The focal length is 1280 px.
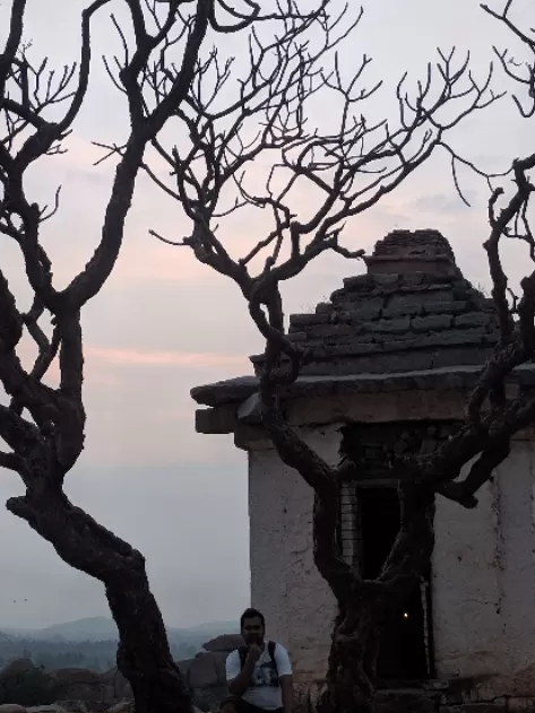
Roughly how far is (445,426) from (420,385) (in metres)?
0.61

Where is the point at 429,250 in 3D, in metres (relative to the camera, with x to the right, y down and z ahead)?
(1.99, -1.32, 15.66)

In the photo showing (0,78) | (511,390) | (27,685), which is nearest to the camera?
(0,78)

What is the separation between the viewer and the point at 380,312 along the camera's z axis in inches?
576

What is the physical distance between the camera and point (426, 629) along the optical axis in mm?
13406

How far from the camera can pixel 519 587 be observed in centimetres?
1306

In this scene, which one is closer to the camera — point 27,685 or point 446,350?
point 446,350

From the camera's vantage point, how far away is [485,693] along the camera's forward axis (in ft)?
42.8

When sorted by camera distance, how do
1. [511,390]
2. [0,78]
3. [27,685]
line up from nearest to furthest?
1. [0,78]
2. [511,390]
3. [27,685]

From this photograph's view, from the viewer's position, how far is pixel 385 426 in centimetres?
1366

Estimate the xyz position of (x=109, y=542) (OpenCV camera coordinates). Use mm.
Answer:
(-1238, 1432, 10215)

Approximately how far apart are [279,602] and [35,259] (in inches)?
202

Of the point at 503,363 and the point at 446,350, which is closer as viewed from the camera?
the point at 503,363

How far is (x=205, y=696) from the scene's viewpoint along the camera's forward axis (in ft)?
58.0

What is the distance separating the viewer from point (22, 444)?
9933mm

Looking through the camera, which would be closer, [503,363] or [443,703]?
[503,363]

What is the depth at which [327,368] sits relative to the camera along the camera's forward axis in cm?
1377

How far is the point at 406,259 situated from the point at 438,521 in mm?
3574

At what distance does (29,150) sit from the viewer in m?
10.4

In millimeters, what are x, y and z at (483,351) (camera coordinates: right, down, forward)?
(2259, -66, 13485)

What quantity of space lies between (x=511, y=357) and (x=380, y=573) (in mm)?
1980

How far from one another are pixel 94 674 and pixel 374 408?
1367 cm

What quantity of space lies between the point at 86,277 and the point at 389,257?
601 centimetres
